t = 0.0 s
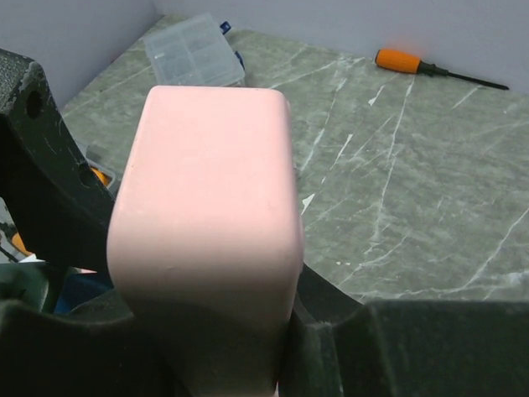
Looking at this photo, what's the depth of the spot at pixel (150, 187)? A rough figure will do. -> 6 centimeters
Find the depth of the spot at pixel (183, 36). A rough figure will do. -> 65 centimeters
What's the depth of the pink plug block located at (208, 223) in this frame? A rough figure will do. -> 6 centimeters
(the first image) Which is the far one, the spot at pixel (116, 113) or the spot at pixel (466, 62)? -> the spot at pixel (116, 113)
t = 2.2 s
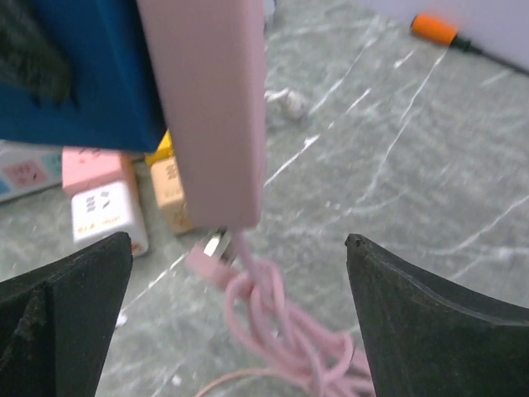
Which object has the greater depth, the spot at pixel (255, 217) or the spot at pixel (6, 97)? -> the spot at pixel (255, 217)
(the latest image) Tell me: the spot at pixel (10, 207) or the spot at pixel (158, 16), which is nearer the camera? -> the spot at pixel (158, 16)
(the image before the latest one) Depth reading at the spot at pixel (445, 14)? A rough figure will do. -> 48 centimeters
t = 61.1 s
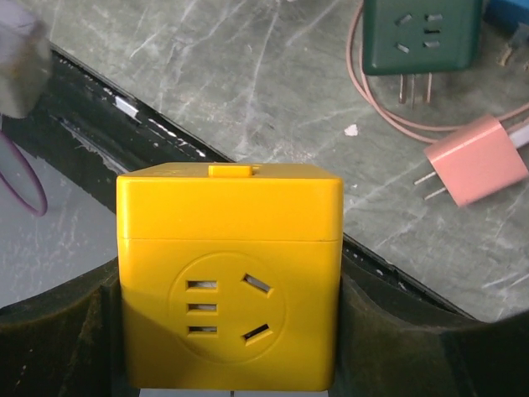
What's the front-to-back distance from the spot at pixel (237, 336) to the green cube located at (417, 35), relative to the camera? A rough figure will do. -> 9 centimeters
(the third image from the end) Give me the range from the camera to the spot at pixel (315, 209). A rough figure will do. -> 46 centimeters
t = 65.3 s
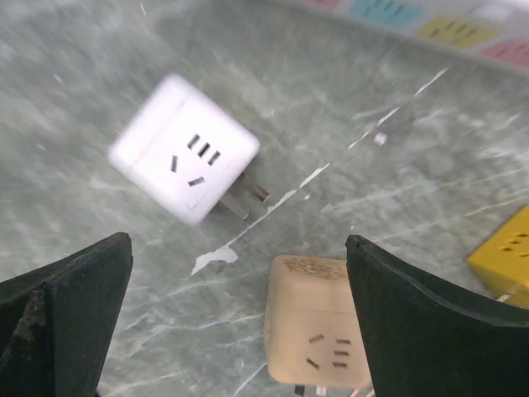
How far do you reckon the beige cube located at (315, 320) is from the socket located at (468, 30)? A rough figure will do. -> 18 centimeters
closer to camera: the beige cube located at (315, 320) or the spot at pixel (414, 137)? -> the beige cube located at (315, 320)
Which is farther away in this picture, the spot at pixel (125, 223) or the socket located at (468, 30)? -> the spot at pixel (125, 223)
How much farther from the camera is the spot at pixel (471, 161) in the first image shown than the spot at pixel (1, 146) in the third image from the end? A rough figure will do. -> 10 centimeters
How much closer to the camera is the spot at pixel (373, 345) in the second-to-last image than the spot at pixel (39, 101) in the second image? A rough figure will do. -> 3 centimeters
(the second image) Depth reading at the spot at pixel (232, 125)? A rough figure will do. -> 11 centimeters
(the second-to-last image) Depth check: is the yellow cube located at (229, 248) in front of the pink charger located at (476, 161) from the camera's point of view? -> yes
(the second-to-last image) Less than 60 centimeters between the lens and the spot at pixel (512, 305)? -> yes
